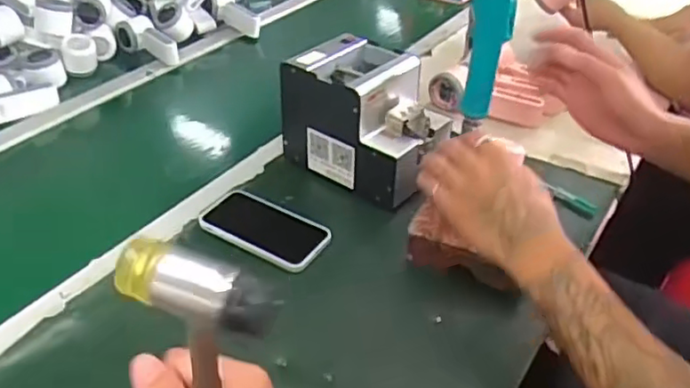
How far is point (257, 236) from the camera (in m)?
0.713
